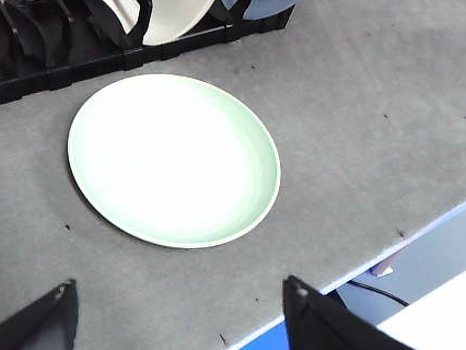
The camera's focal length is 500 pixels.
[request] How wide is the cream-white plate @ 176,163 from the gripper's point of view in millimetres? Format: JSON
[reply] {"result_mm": 199}
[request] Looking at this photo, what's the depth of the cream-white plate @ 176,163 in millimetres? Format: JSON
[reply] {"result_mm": 479}
